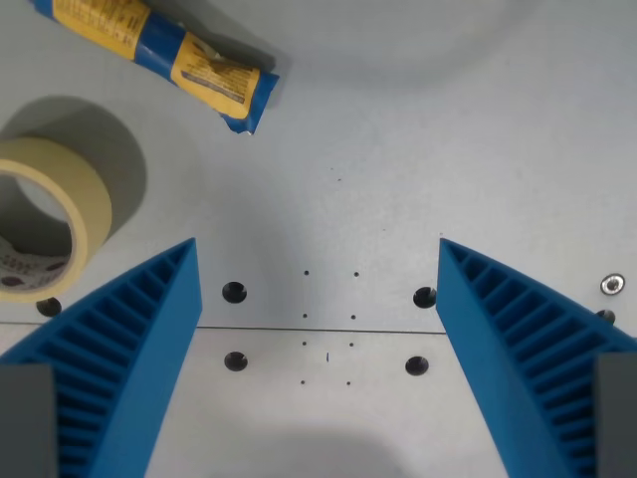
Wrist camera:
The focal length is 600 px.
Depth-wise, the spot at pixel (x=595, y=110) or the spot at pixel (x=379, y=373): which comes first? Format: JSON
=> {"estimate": "spot at pixel (x=595, y=110)"}
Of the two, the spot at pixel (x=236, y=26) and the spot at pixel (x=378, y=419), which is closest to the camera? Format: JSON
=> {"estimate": "spot at pixel (x=236, y=26)"}
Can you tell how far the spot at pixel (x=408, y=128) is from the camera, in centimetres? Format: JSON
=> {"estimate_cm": 38.9}
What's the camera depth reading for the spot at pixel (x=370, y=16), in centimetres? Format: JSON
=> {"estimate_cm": 36.1}
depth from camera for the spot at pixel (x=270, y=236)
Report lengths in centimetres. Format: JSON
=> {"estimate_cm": 42.1}
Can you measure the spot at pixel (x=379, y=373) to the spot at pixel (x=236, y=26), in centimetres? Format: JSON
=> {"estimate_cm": 27.2}
